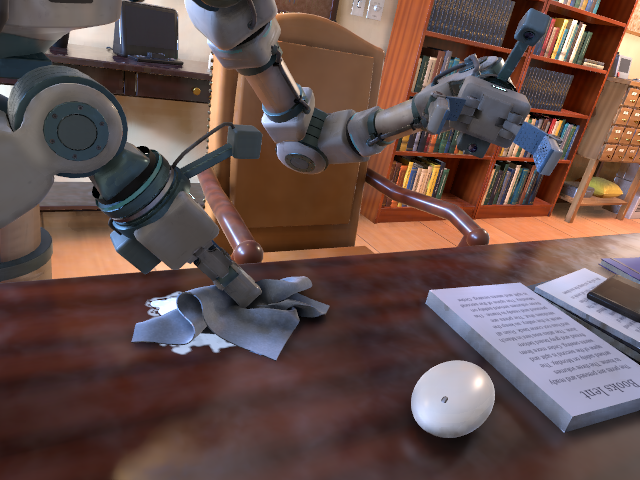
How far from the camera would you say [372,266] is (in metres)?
0.63

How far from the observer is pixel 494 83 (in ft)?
1.78

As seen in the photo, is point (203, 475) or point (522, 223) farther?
point (522, 223)

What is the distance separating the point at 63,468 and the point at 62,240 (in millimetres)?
2002

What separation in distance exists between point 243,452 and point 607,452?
29.6 cm

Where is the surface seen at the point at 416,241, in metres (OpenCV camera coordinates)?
(0.554, 0.009, 2.805)

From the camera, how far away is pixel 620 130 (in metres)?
3.47

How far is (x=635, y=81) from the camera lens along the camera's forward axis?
11.848 feet

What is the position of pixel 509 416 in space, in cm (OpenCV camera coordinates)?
(16.2, 15.1, 41.7)

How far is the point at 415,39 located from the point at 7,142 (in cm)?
254.7

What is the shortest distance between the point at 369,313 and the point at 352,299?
0.096 feet

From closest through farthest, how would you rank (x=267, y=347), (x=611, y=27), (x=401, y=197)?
(x=267, y=347)
(x=401, y=197)
(x=611, y=27)

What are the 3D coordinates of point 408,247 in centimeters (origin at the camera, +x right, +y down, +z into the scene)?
(48.9, 4.1, 270.2)

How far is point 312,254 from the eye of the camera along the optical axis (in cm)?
124.5

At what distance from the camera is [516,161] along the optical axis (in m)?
3.57

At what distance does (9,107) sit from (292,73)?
0.85m

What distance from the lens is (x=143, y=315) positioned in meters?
0.45

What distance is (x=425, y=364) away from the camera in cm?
46.2

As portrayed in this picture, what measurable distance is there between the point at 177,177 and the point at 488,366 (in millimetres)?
340

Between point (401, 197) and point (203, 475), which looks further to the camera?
point (401, 197)

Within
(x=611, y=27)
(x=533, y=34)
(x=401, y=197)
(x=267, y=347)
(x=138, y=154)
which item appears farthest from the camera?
(x=611, y=27)

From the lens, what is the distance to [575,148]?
356.6 cm

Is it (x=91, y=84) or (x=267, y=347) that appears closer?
(x=91, y=84)
